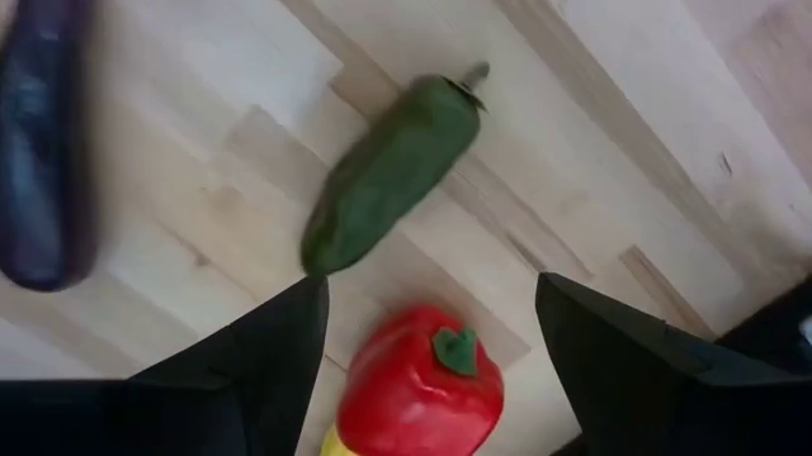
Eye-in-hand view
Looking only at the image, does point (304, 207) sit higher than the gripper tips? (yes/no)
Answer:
Yes.
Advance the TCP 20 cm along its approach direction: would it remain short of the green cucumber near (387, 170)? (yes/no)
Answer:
no
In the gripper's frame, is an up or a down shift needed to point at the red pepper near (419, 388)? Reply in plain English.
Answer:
In gripper coordinates, the vertical direction toward the red pepper near (419, 388) is down.
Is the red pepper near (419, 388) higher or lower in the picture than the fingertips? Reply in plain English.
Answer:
In the picture, the red pepper near (419, 388) appears lower than the fingertips.
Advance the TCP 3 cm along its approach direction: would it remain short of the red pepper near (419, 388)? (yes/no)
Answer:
yes
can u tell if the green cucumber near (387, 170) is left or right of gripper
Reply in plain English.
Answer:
Relative to my fingers, the green cucumber near (387, 170) is on my left.
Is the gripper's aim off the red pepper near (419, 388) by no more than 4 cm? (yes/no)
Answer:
no
